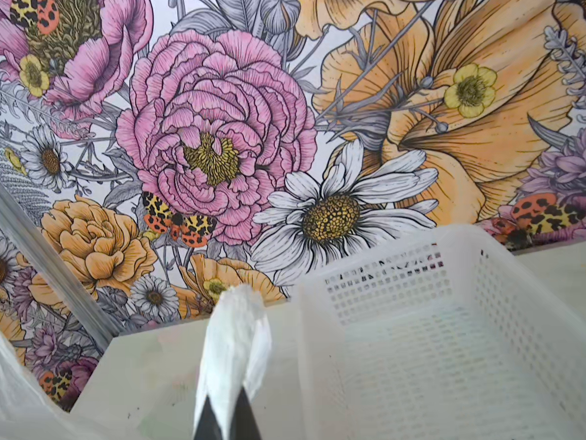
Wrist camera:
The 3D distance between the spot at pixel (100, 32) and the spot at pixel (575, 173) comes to seventy-one centimetres.
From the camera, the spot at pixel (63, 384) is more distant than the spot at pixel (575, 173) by thirteen centimetres.
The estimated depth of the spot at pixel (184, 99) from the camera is fifty-one centimetres.
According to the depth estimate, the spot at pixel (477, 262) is forty-nine centimetres from the camera.
